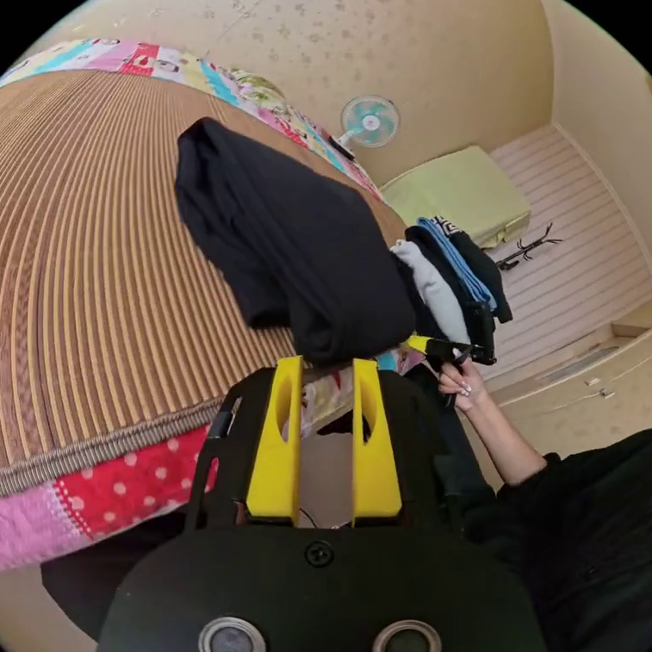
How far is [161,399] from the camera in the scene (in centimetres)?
12.9

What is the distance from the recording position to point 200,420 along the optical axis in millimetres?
141

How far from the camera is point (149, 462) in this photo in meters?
0.107

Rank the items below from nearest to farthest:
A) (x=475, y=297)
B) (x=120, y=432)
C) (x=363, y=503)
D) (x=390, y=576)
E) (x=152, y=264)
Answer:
(x=390, y=576) < (x=363, y=503) < (x=120, y=432) < (x=152, y=264) < (x=475, y=297)

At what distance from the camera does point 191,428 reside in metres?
0.134

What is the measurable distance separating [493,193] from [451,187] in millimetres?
356

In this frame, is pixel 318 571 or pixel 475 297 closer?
pixel 318 571

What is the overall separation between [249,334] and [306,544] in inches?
7.16

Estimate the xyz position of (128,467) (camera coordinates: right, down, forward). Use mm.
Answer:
(-116, 75, 96)

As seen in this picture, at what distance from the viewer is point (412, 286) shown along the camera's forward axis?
0.553 meters

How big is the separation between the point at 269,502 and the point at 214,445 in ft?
0.094

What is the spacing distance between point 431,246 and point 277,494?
61.8 cm

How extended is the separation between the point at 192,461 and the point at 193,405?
38 mm

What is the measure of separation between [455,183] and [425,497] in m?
2.343

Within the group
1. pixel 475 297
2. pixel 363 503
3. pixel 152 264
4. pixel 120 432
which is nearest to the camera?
pixel 363 503

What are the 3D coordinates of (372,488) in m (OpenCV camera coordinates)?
(0.014, 0.047, 0.059)

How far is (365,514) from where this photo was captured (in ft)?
0.172

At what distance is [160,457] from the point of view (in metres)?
0.113

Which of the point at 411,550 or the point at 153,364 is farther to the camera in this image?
the point at 153,364

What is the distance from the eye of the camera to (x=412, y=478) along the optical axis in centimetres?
6.1

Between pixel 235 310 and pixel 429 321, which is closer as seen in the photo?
pixel 235 310

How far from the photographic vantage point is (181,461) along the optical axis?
0.123 meters

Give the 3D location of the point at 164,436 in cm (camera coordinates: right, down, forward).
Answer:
(-10.0, 6.4, 11.9)
